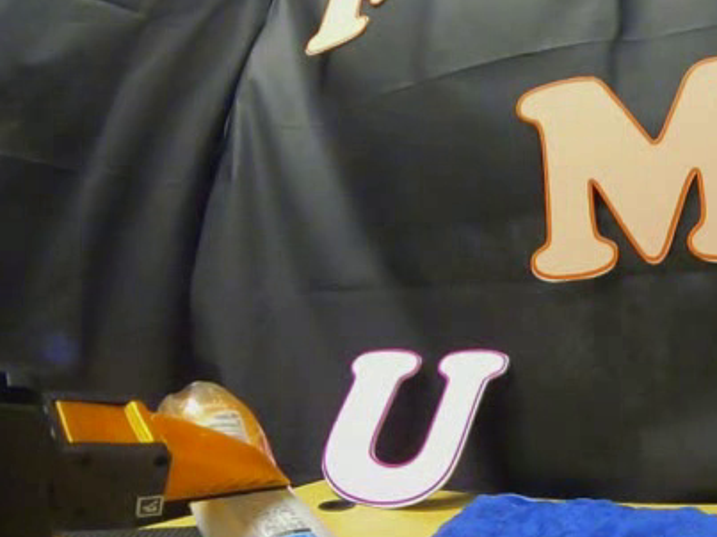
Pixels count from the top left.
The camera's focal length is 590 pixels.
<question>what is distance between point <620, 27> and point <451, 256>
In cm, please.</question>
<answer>~48.9 cm.</answer>
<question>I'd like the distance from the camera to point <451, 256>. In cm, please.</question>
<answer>~89.4 cm.</answer>
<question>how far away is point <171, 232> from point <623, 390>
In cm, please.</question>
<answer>~106.3 cm.</answer>
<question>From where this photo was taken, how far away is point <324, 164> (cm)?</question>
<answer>~113.9 cm.</answer>
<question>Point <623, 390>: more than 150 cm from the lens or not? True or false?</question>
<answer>False.</answer>
